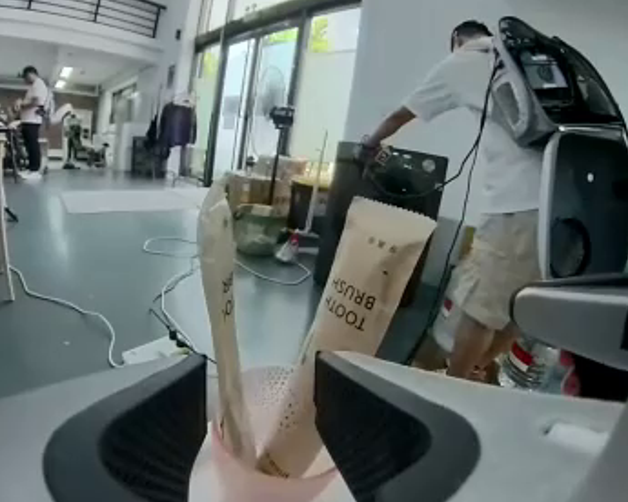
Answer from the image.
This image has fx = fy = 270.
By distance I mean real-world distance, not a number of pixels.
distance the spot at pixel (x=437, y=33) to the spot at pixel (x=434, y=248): 5.4 feet
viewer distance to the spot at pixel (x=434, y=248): 6.5 feet
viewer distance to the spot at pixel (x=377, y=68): 6.6 feet
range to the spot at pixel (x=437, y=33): 5.6 feet
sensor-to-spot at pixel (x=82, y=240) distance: 4.7 feet
